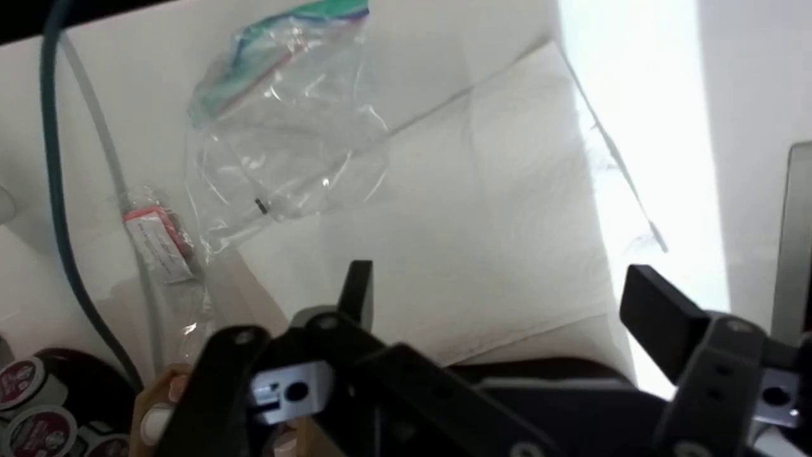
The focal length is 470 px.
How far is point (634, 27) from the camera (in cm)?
26.1
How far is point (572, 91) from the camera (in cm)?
28.1
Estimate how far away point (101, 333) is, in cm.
43.5
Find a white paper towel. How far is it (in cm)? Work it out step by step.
Position in the image: (497, 235)
Endpoints: (391, 137), (513, 341)
Apparent span = √((513 - 391)² + (341 - 137)²) = 238 px
True span ≈ 18.1 cm
Distance from the camera = focal length × true span / apparent span = 470 × 18.1 / 238 = 35.7 cm
